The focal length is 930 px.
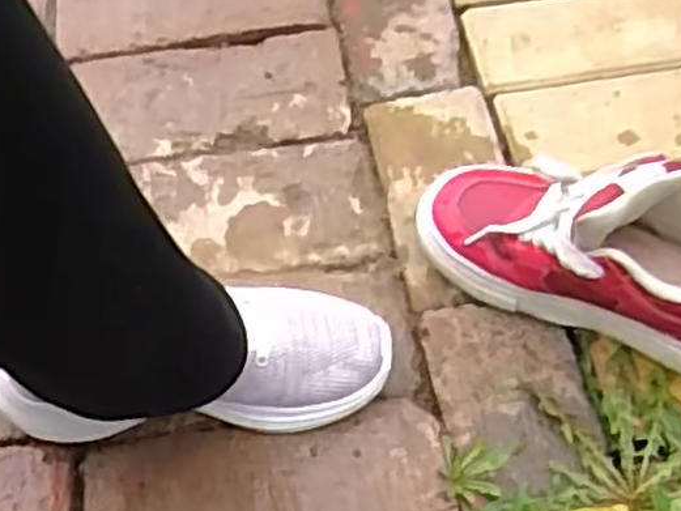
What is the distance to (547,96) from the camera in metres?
0.729

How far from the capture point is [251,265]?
67.4 centimetres

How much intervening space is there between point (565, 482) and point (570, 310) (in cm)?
11.3

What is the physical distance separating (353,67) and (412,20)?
6.6 centimetres

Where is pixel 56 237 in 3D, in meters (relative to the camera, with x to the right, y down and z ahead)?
(-0.127, -0.008, 0.417)

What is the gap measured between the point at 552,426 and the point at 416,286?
0.458 ft

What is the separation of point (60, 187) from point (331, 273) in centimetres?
29.8

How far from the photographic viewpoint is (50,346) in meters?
0.467

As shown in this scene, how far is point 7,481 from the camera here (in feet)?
1.916

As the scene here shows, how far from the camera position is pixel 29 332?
45.5cm

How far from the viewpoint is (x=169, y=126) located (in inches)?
29.04

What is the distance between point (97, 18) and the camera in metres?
0.791

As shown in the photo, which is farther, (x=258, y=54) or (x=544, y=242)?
(x=258, y=54)

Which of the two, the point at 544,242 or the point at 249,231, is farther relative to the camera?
the point at 249,231

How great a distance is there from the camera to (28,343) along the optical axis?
461 mm

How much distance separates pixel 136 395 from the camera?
507mm

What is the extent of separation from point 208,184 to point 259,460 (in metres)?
0.229

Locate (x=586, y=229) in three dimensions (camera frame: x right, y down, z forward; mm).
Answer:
(138, -15, 520)

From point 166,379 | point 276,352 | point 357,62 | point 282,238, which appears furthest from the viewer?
point 357,62

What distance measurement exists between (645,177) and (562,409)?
154mm

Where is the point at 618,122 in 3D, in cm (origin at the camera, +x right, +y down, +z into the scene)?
(21.2, -10.1, 70.8)

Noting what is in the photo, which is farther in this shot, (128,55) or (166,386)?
(128,55)

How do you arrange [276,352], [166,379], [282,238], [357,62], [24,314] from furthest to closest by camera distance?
[357,62]
[282,238]
[276,352]
[166,379]
[24,314]
